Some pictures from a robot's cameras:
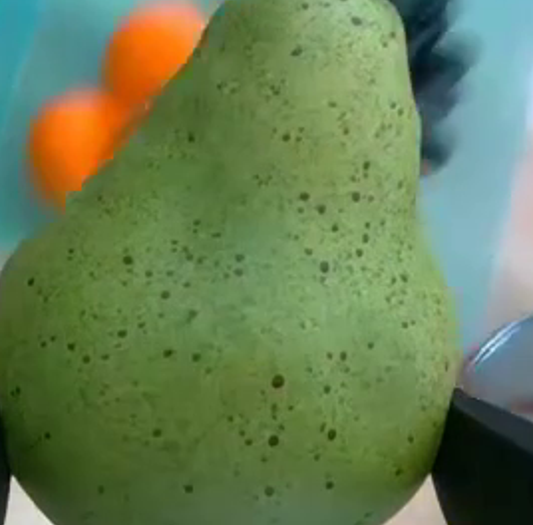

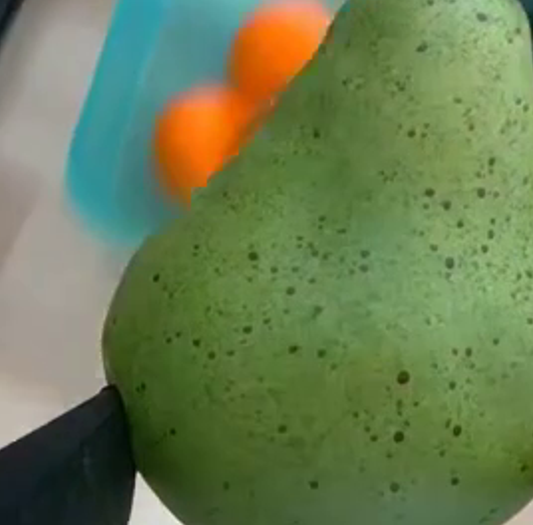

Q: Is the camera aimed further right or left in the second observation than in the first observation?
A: left
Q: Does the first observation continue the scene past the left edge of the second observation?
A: no
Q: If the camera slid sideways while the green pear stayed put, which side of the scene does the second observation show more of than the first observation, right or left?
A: left
